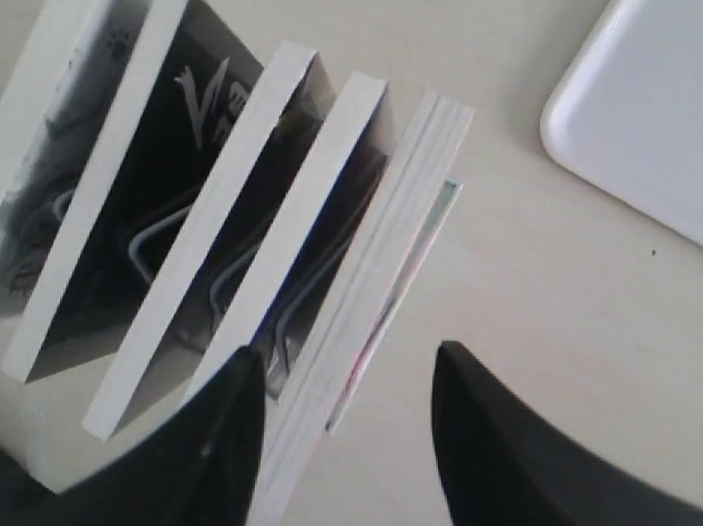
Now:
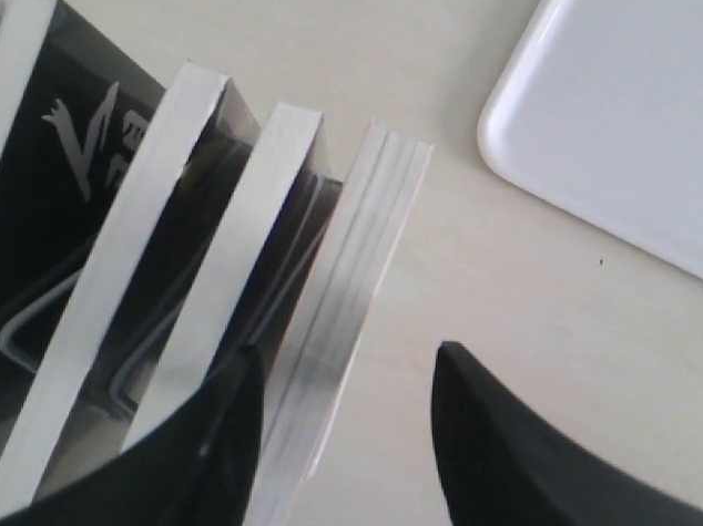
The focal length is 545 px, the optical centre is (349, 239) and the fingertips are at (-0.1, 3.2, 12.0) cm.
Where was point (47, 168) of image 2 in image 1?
[173, 120]
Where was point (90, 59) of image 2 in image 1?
[210, 39]
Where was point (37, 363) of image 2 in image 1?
[152, 277]
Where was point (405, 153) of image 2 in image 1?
[451, 116]
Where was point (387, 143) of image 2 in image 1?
[437, 107]
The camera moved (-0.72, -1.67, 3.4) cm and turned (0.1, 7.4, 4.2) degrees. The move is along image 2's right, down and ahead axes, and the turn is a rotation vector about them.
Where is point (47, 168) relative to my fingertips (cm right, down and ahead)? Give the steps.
Match in image 1: (173, 120)
Lens distortion: small
With the camera's turn undone = (173, 120) rotated by (-0.1, -7.4, -4.2) degrees = (83, 131)
Shift in y = 131 - 168 = -37 px
Pixels from centre = 131 - 239 = -108 px
Depth = (focal length · move down - pixels from centre · move ahead) / shift = (545 · (-1.67) - (-108) · 3.4) / (-37) = (-910.15 - (-367.2)) / (-37) = -542.95 / (-37) = 14.7 cm
Right of the camera = (x - centre x) · depth / focal length = (47 - 349) · 14.7 / 545 = -8.1 cm
Down from the camera = (y - centre y) · depth / focal length = (168 - 239) · 14.7 / 545 = -1.9 cm
From the fingertips = (right, down, depth) - fingertips = (-8.1, -1.9, 14.7) - (-0.1, 3.2, 12.0) = (-8.0, -5.1, 2.7) cm
Between the fingers? no
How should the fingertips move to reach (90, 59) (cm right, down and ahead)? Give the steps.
Match in image 1: (210, 39)
Lens distortion: small
With the camera's turn undone = (210, 39) rotated by (-0.1, -7.4, -4.2) degrees = (117, 45)
Shift in x = 117 - 90 = 27 px
Pixels from centre = 117 - 349 = -232 px
Depth = (focal length · move right - pixels from centre · move ahead) / shift = (545 · (-0.72) - (-232) · 3.4) / 27 = (-392.4 - (-788.8)) / 27 = 396.4 / 27 = 14.7 cm
Right of the camera = (x - centre x) · depth / focal length = (90 - 349) · 14.7 / 545 = -7.0 cm
Down from the camera = (y - centre y) · depth / focal length = (59 - 239) · 14.7 / 545 = -4.9 cm
From the fingertips = (right, down, depth) - fingertips = (-7.0, -4.9, 14.7) - (-0.1, 3.2, 12.0) = (-6.9, -8.1, 2.7) cm
Between the fingers? no
